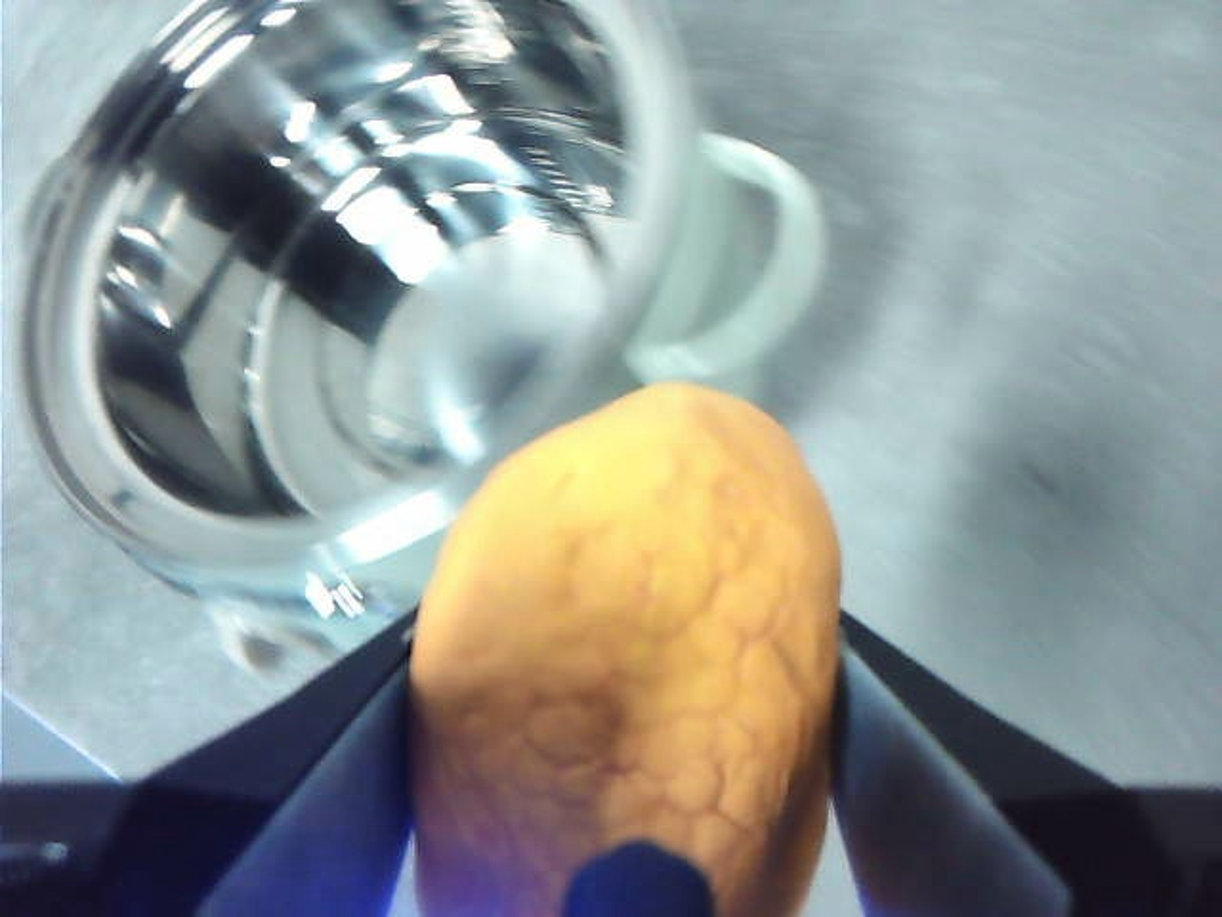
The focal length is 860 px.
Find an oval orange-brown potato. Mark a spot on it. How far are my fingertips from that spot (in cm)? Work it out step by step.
Where the fingertips would meet: pixel (625, 622), depth: about 13.4 cm
Oval orange-brown potato: pixel (625, 654), depth: about 8.9 cm
Forward = object depth - fingertip depth = 8.9 - 13.4 = -4.5 cm
Right of the fingertips: about 0.0 cm
Down from the fingertips: about -0.5 cm
Total distance = sqrt(forward^2 + right^2 + down^2) = sqrt((-4.5)^2 + 0.0^2 + (-0.5)^2) = 4.5 cm
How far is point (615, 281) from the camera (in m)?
0.22
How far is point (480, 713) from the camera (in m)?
0.09
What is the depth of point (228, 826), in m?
0.07
